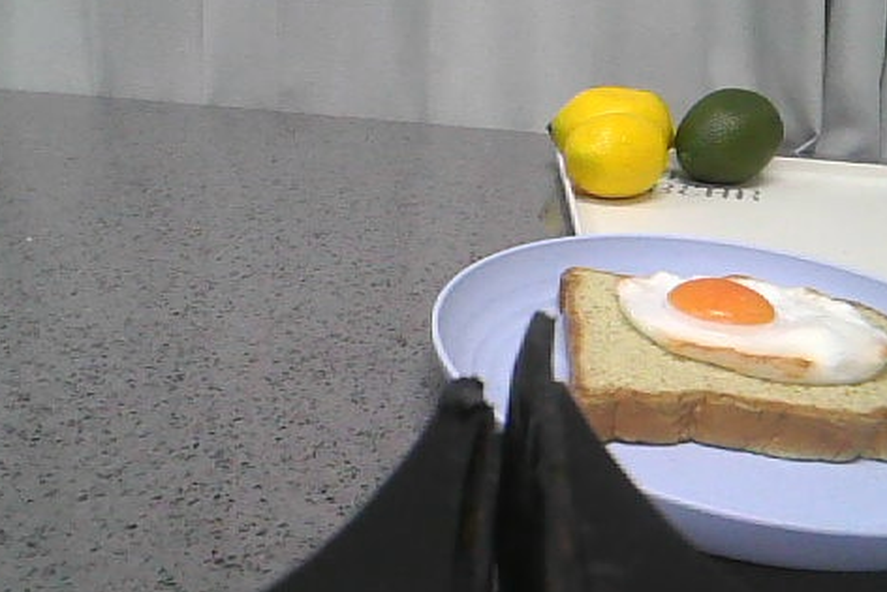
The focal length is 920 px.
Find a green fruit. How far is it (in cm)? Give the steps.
Pixel: (730, 136)
Endpoints: (677, 136), (782, 136)
Apparent size = 782 - 677 = 105 px
Physical size ≈ 7.4 cm
Distance = focal length * physical size / apparent size = 920 * 7.4 / 105 = 64.8 cm
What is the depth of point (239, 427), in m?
0.31
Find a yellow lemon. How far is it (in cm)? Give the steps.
Pixel: (617, 155)
Endpoints: (564, 155), (668, 155)
Apparent size = 668 - 564 = 104 px
Physical size ≈ 6.8 cm
Distance = focal length * physical size / apparent size = 920 * 6.8 / 104 = 60.2 cm
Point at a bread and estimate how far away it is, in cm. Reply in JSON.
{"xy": [647, 395], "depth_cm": 30.6}
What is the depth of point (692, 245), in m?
0.44
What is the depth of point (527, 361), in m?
0.13
